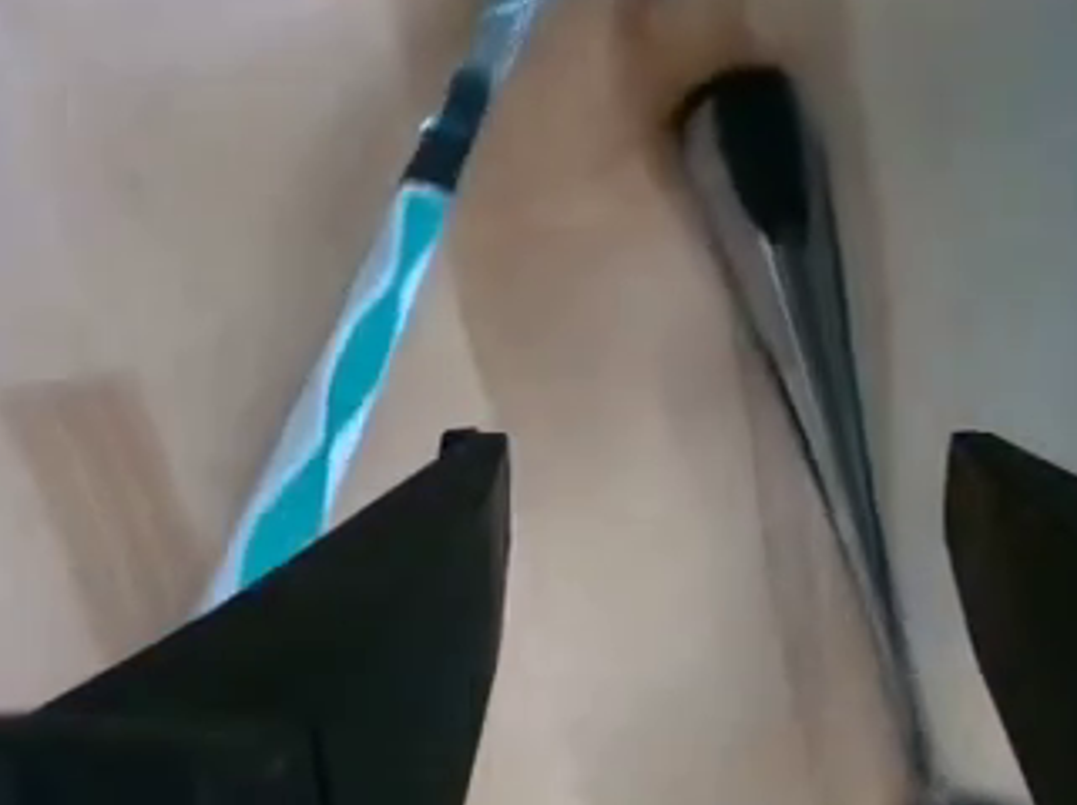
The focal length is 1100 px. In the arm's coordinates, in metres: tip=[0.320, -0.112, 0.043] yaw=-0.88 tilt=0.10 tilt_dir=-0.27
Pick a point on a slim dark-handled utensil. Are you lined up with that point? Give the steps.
Slim dark-handled utensil: at (810, 431)
Going straight down, the gripper lands at: (699, 336)
Offset right in the image ≈ 0.016 m
Offset up in the image ≈ -0.016 m
Image right, in the arm's axes = (cos(yaw), sin(yaw)) = (cos(-0.88), sin(-0.88)) = (0.637, -0.771)
Image up, in the arm's axes = (-sin(yaw), cos(yaw)) = (0.771, 0.637)
Move = offset right × image right + offset up × image up = 0.016 × (0.637, -0.771) + (-0.016) × (0.771, 0.637) = (-0.002, -0.023) m
Goal = tip + move = (0.320, -0.112) + (-0.002, -0.023) = (0.318, -0.135) m
Distance to move = √((-0.002)² + (-0.023)²) = 0.023 m
Lined up (within 0.02 m)? 0.023 ≥ 0.02, so no
